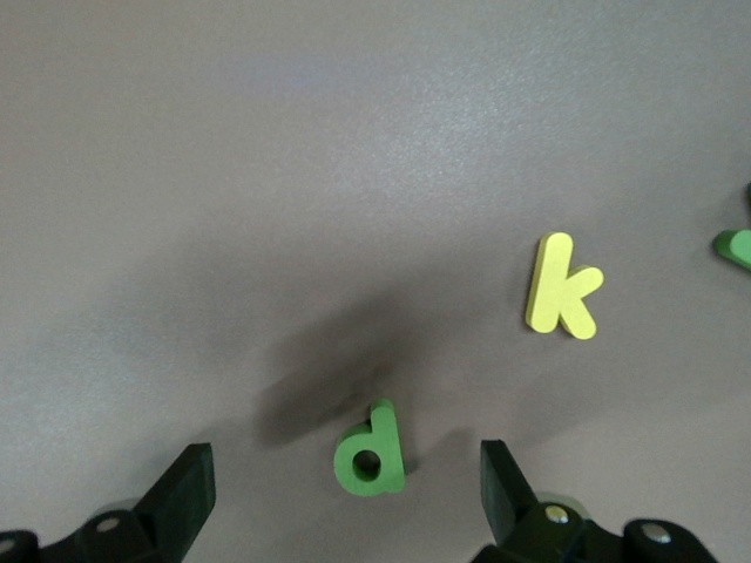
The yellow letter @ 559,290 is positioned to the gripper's right.
